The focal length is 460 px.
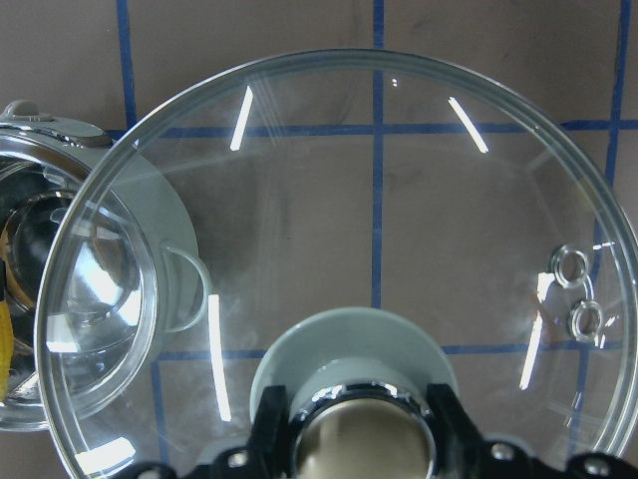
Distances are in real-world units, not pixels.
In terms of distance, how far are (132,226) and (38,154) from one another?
0.302ft

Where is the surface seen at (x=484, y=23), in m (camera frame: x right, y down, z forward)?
(0.152, -0.203, 0.438)

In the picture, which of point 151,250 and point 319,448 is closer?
point 319,448

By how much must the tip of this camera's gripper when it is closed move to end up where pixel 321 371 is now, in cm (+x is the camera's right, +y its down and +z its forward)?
(-1.2, -1.7, -1.2)

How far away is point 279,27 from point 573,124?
1.000 feet

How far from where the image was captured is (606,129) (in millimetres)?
460

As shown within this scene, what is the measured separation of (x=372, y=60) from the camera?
0.18m

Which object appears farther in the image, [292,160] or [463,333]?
[463,333]

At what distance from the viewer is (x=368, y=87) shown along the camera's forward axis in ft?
1.46

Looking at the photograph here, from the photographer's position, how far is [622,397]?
195 mm

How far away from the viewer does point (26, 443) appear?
52.2cm

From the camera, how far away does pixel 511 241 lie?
0.47 metres

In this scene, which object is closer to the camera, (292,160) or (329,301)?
(292,160)

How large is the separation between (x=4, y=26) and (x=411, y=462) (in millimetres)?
519

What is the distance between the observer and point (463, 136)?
0.46 metres

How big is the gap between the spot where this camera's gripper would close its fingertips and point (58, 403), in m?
0.13

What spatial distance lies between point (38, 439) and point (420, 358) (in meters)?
0.55

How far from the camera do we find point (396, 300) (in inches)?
19.48

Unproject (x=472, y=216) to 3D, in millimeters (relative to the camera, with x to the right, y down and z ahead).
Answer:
(152, -21, 475)

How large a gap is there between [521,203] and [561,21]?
0.18 meters

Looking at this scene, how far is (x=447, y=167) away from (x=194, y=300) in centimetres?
27.5

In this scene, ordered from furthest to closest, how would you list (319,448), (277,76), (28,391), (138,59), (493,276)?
1. (493,276)
2. (138,59)
3. (28,391)
4. (277,76)
5. (319,448)

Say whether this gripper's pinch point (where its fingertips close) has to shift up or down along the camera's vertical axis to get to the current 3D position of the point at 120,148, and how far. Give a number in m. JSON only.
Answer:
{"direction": "up", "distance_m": 0.094}

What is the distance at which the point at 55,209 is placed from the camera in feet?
1.36

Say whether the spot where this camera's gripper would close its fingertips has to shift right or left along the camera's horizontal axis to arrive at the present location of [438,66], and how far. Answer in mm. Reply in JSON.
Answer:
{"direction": "right", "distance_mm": 33}

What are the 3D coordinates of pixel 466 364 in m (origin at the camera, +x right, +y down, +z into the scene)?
(0.150, 0.136, 0.489)

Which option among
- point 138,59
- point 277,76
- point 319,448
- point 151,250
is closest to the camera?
point 319,448
